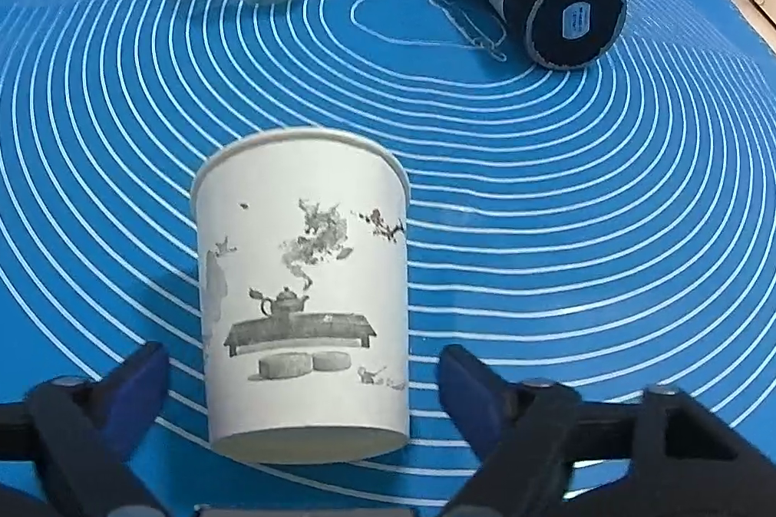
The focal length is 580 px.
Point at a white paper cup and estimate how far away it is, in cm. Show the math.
Position in the image: (298, 212)
Endpoints: (201, 295), (406, 295)
Size in the image = 406 - 201 = 205 px
Physical size ~ 5.2 cm
Distance from the camera = focal length * physical size / size in the image = 580 * 5.2 / 205 = 14.7 cm
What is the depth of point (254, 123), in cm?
25.5
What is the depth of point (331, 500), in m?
0.151
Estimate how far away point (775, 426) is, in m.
0.159
